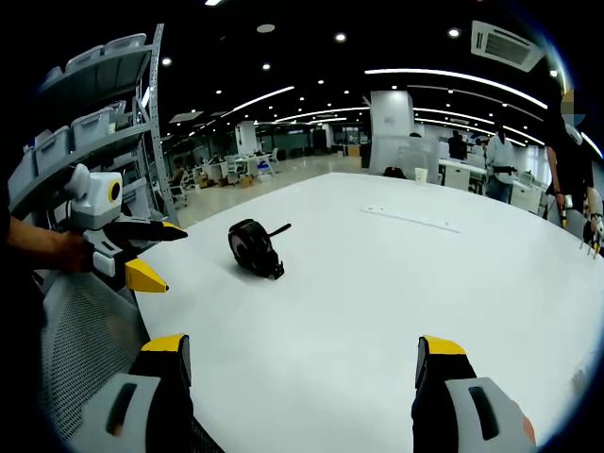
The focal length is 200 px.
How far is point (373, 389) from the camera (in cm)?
14.5
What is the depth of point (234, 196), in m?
3.699
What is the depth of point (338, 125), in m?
5.141
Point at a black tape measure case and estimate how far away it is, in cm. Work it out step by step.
Position in the image: (250, 244)
Edge pixels: (253, 272), (260, 224)
Size in pixels = √((260 − 253)² + (272 − 224)²) = 49 px
True size ≈ 8.1 cm
Distance from the camera = focal length × true size ÷ size in pixels = 200 × 8.1 ÷ 49 = 33.1 cm
